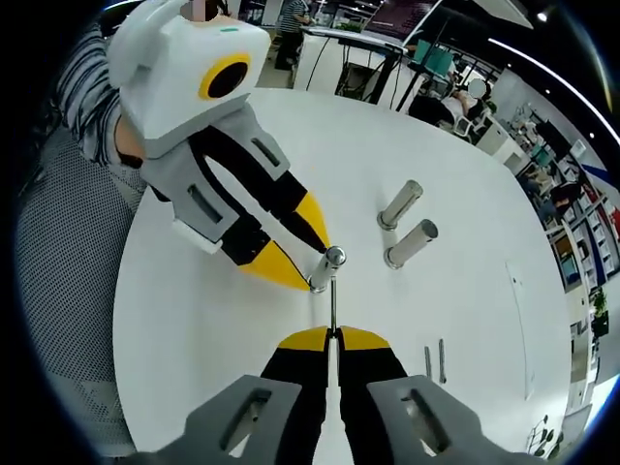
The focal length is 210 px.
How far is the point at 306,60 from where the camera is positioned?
132.2 cm

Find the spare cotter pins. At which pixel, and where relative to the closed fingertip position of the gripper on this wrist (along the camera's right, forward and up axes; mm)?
[427, 363], offset (102, 32, -65)

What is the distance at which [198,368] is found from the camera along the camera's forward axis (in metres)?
0.116

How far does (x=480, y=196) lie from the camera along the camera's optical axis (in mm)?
351

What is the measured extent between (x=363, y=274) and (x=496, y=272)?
0.842ft

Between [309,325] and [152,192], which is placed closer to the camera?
[309,325]

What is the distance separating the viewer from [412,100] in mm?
1577

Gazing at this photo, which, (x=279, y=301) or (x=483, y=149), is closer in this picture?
(x=279, y=301)

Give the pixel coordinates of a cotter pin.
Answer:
(331, 306)

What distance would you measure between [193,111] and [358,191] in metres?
0.209

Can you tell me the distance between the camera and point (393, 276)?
0.199 m

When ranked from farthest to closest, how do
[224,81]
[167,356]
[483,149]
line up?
[483,149], [167,356], [224,81]

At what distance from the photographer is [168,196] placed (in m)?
0.083

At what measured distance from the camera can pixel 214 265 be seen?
0.535ft

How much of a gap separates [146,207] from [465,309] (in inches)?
15.77

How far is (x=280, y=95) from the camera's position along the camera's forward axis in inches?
13.88

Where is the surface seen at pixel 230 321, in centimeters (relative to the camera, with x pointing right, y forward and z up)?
(-7.4, 14.4, -6.8)

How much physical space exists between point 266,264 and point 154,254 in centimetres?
13.5

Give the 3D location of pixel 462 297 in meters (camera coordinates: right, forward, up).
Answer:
(0.176, 0.206, -0.076)
